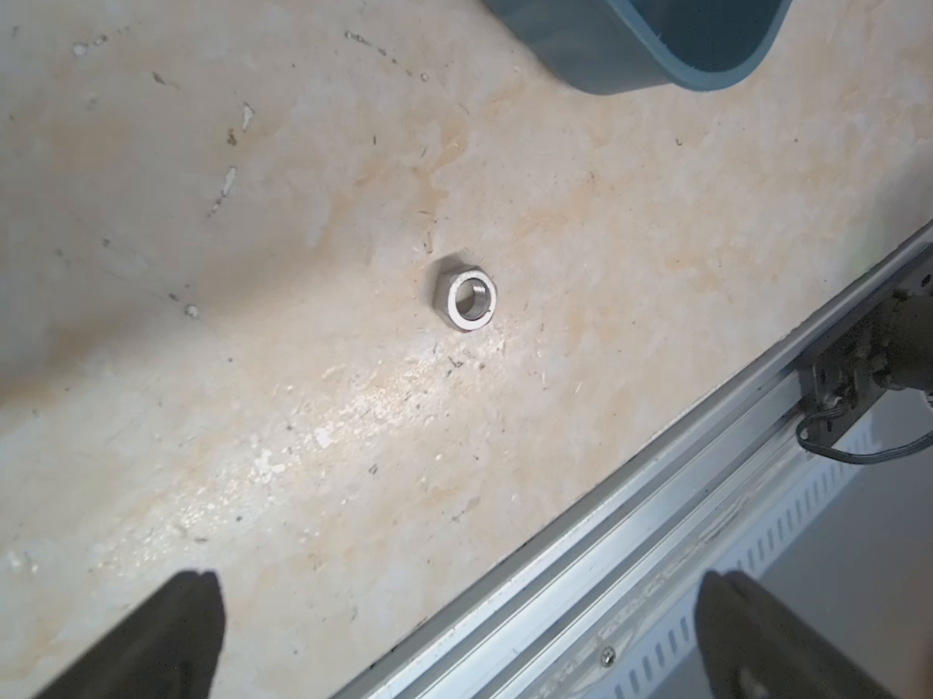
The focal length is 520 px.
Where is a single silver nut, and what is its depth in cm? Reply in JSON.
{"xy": [466, 299], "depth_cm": 22.0}
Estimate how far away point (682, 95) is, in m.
0.272
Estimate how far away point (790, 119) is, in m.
0.319
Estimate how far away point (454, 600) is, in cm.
23.9
